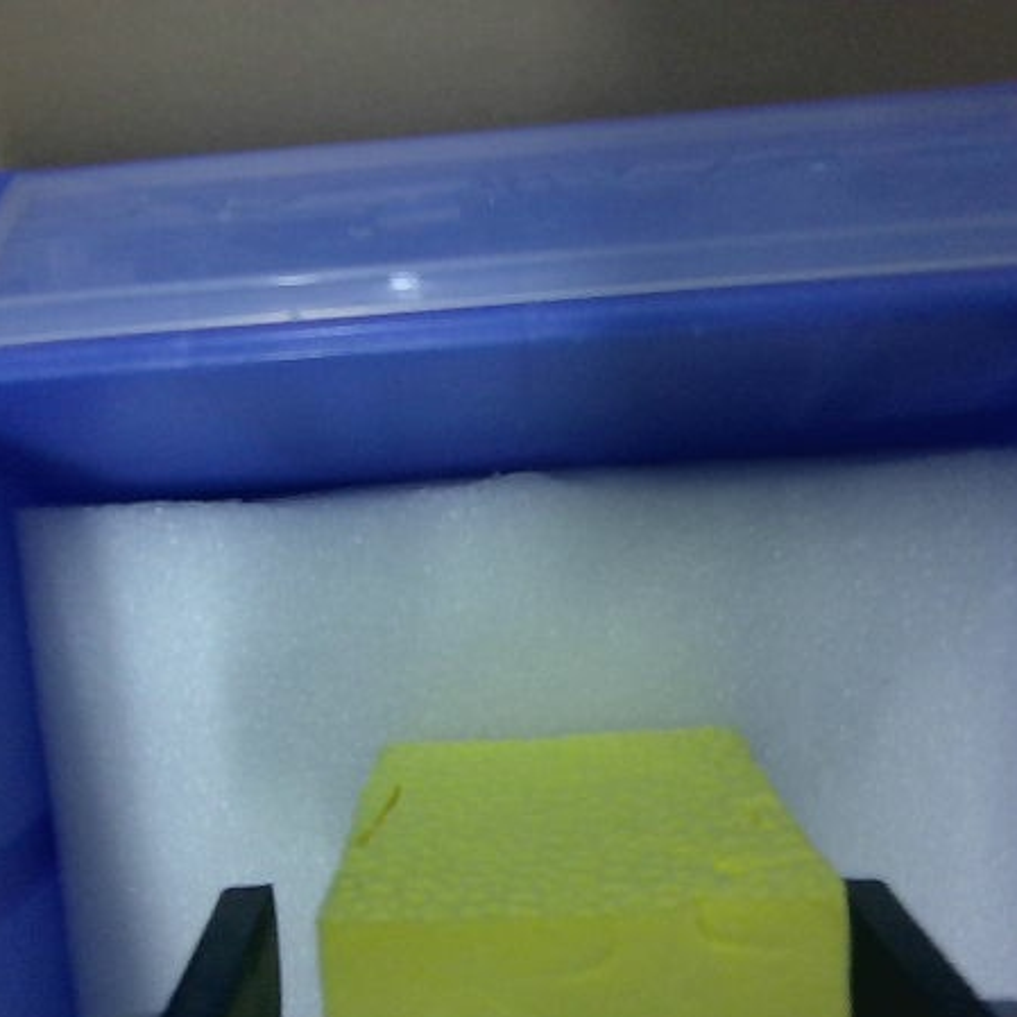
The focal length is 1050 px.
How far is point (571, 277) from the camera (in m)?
0.13
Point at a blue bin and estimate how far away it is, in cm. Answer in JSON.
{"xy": [929, 270], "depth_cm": 13.2}
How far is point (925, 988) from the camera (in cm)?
11.6
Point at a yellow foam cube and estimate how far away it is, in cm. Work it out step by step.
Pixel: (574, 911)
Endpoints: (325, 908), (843, 908)
Apparent size = 843 − 325 = 518 px
Actual size ≈ 5.9 cm
Distance = focal length × actual size / apparent size = 1050 × 5.9 / 518 = 12.0 cm
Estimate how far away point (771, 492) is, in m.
0.17
